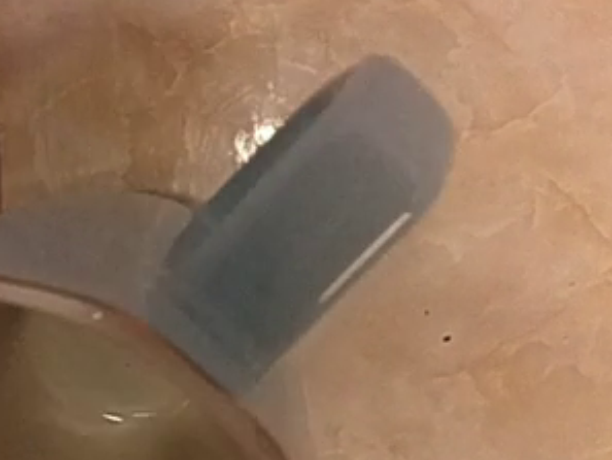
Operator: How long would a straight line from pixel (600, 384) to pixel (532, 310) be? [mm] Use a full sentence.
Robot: The distance separating pixel (600, 384) and pixel (532, 310) is roughly 29 millimeters.
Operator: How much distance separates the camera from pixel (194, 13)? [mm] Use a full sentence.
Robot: The estimated depth of pixel (194, 13) from the camera is 175 millimeters.
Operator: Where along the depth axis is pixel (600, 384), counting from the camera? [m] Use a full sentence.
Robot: The distance from the camera to pixel (600, 384) is 0.183 meters.
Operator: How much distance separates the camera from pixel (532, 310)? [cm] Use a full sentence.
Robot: Pixel (532, 310) has a depth from the camera of 18.1 centimeters.
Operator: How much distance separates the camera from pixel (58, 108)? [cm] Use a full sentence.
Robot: In camera coordinates, pixel (58, 108) has a depth of 17.7 centimeters.
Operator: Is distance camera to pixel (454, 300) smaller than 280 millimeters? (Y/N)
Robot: Y
